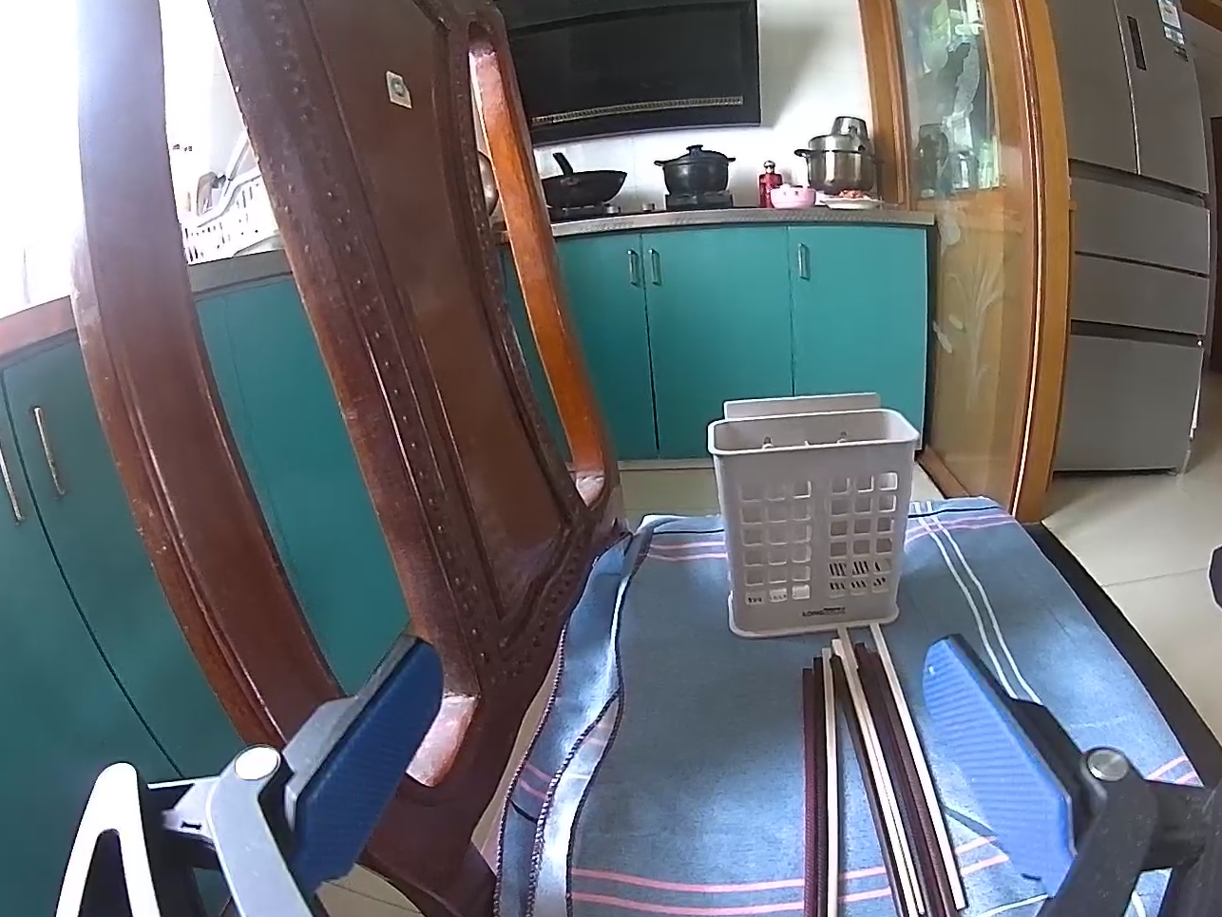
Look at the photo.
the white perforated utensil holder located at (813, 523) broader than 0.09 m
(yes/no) Yes.
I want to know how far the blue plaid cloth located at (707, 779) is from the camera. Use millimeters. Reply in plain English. From the lens, the blue plaid cloth located at (707, 779) is about 280 mm away.
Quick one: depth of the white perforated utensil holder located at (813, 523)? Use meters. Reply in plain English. In this image, the depth of the white perforated utensil holder located at (813, 523) is roughly 0.368 m.
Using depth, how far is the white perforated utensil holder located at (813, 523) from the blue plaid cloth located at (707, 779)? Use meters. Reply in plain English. Measured in 3D, the distance from the white perforated utensil holder located at (813, 523) to the blue plaid cloth located at (707, 779) is 0.173 m.
